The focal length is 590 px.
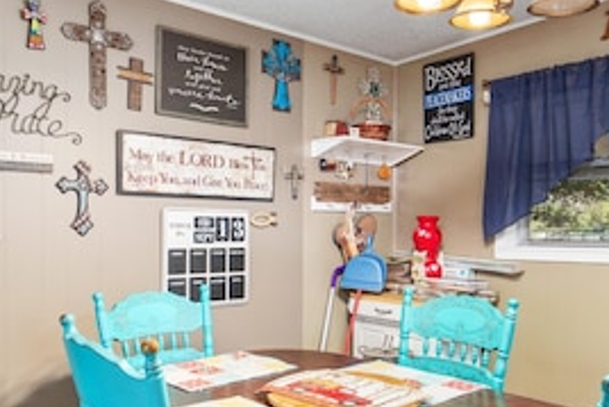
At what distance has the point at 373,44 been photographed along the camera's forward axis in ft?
12.0

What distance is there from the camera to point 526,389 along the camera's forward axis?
3108mm

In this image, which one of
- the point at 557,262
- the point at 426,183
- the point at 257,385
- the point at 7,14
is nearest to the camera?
the point at 257,385

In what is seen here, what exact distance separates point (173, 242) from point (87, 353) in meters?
1.74

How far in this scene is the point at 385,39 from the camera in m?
3.58

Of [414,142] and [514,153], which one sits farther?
[414,142]

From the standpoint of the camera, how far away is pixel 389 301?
3.23m

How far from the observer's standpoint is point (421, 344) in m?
2.45

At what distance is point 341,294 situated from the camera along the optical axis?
3.58 metres

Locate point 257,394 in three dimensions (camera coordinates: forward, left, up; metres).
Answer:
(1.69, 0.14, -0.57)

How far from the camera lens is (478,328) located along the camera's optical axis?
2088 millimetres

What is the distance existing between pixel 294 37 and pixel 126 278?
168 cm

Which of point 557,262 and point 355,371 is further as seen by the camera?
point 557,262

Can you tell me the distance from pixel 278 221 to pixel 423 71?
54.7 inches

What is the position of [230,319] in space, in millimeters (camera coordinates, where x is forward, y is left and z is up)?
(3088, 398, -630)

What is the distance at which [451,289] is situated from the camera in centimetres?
324

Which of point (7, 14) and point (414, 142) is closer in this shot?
point (7, 14)

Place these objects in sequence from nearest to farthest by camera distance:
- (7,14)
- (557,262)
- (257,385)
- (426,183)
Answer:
(257,385), (7,14), (557,262), (426,183)

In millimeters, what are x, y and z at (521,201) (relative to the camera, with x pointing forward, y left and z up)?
(3132, -1139, -2)

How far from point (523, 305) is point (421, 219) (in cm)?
76

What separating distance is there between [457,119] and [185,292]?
1.90 metres

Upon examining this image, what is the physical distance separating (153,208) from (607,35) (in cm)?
234

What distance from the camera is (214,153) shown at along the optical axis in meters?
3.07
